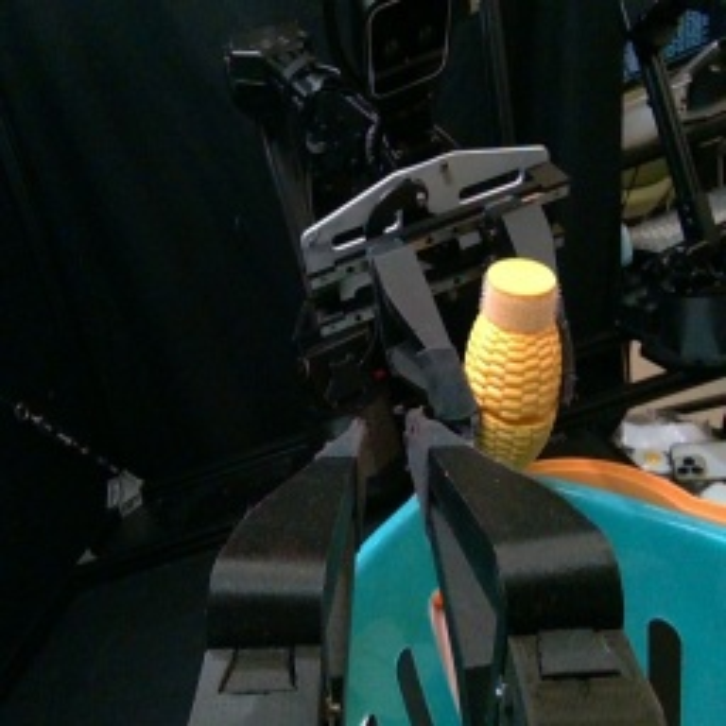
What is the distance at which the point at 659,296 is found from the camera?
0.648 m

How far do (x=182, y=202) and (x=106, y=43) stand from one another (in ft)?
0.722

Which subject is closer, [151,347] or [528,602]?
[528,602]

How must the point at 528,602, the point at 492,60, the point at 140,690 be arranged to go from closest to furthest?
1. the point at 528,602
2. the point at 140,690
3. the point at 492,60

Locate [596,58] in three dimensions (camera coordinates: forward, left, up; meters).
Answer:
(0.692, -0.383, 0.366)

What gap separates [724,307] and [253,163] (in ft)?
2.336

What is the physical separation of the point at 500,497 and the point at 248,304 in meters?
0.766

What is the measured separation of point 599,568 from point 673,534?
149mm

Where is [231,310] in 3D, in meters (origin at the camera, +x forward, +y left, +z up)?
(0.813, 0.229, 0.077)

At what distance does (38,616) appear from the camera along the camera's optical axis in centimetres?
60.6

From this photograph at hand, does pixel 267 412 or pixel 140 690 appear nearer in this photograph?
pixel 140 690

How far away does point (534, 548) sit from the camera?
0.072 m

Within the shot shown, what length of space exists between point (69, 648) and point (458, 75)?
842 mm

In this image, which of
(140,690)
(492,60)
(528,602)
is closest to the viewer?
(528,602)

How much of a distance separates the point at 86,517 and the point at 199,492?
186 mm

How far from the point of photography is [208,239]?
78.8 centimetres

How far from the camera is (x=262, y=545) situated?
0.261ft

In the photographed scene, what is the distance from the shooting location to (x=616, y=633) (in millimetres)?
70

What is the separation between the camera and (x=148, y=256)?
31.18 inches

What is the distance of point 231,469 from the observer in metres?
0.829

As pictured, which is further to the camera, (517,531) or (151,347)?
(151,347)

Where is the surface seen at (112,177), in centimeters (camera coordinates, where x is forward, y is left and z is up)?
(76.5, 42.6, 24.8)

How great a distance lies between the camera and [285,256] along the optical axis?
0.795 metres
